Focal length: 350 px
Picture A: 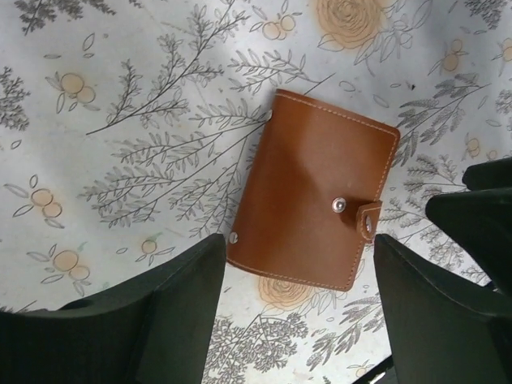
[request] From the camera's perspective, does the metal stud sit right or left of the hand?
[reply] right
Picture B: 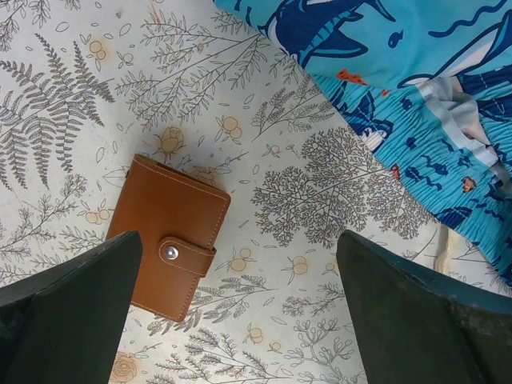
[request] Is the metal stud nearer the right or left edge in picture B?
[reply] left
